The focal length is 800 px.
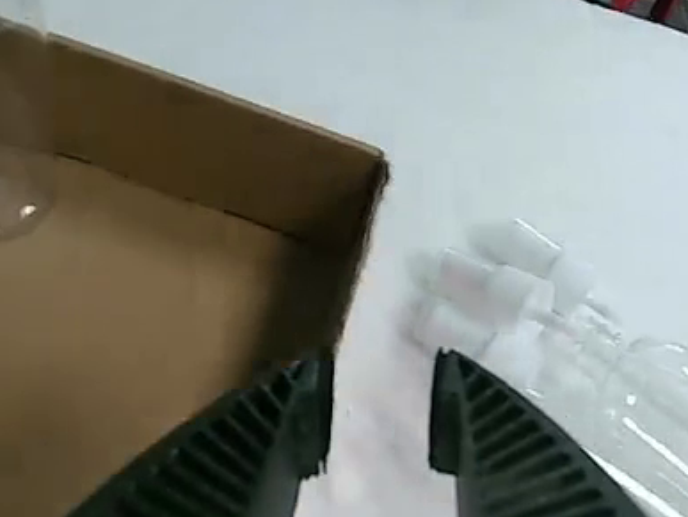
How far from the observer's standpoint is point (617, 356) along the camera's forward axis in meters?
0.301

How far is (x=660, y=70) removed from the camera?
440 mm

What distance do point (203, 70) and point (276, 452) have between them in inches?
10.57

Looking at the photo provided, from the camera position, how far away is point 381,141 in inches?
13.80

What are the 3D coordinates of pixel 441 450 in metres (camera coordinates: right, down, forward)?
(0.015, 0.029, 0.121)

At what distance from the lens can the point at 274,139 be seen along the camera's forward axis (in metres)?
0.265

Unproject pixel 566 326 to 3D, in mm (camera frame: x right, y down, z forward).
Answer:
(83, 25, 296)

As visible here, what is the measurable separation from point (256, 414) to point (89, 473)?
13.5 cm

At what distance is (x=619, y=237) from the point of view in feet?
1.139

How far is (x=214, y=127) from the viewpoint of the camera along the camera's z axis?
0.268 meters

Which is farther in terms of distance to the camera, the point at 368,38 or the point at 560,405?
the point at 368,38

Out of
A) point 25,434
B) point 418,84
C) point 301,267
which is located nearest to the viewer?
point 25,434

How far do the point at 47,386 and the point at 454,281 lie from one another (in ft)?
0.456

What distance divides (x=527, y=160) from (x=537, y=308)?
104mm

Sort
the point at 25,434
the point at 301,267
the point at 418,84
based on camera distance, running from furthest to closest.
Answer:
1. the point at 418,84
2. the point at 301,267
3. the point at 25,434

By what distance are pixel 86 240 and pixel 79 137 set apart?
3.8 cm

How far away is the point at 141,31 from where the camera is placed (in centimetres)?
35.8

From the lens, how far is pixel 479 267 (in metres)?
0.289

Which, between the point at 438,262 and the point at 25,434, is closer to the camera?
the point at 25,434

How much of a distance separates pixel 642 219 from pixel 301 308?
0.172m

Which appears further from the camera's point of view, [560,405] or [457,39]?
[457,39]

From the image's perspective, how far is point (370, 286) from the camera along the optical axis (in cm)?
29.9

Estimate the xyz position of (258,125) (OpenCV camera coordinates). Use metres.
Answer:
(-0.028, -0.044, 0.262)
